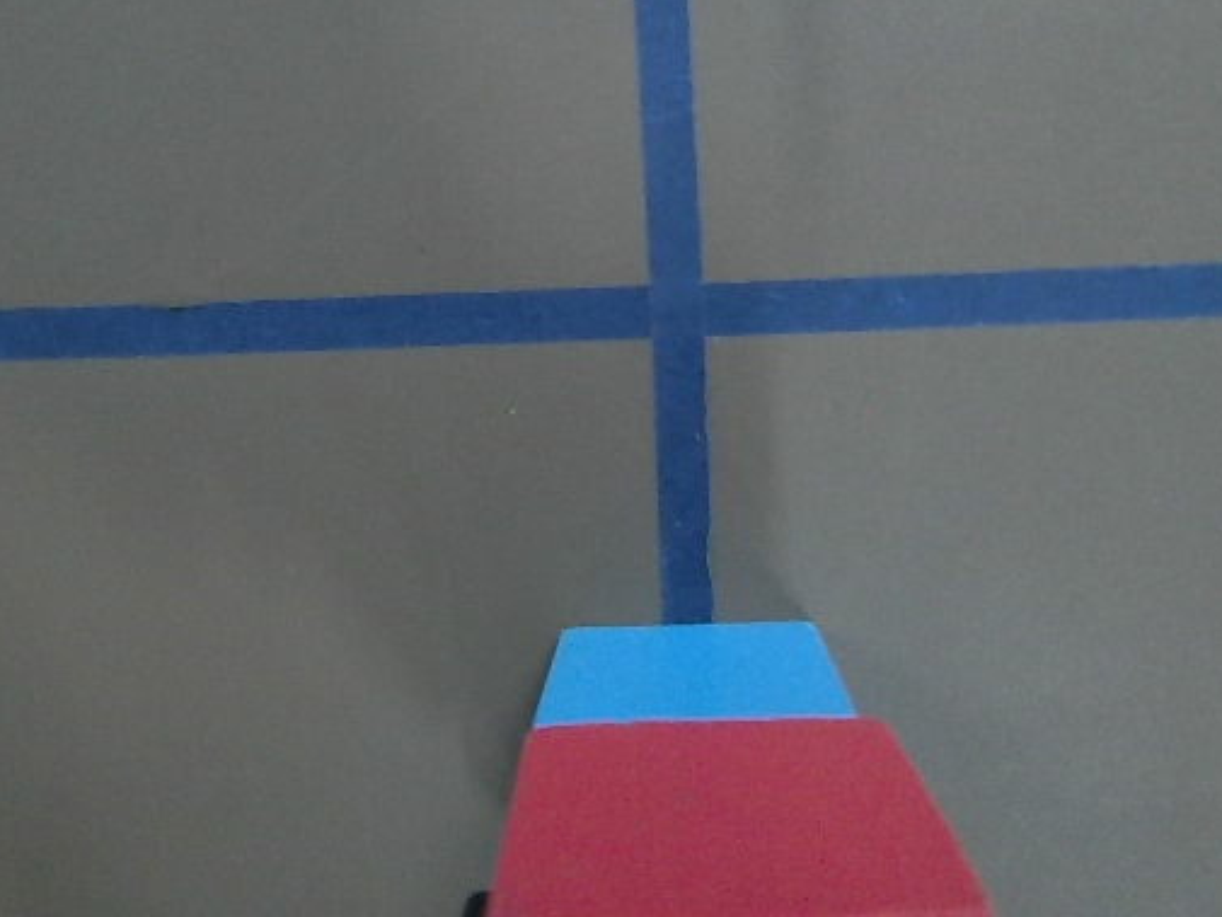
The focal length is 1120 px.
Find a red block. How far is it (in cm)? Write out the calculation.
Location: (775, 819)
Endpoints: (511, 817), (942, 817)
Span in the image = 942 - 511 = 431 px
Actual span ≈ 5.1 cm
Depth = focal length × actual span / span in the image = 1120 × 5.1 / 431 = 13.3 cm
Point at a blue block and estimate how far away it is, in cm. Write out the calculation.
Location: (756, 661)
Endpoints: (551, 676), (837, 669)
Span in the image = √((837 - 551)² + (676 - 669)²) = 286 px
Actual span ≈ 4.8 cm
Depth = focal length × actual span / span in the image = 1120 × 4.8 / 286 = 18.8 cm
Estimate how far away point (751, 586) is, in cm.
21.4
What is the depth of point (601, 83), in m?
0.210
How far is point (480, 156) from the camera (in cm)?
21.2
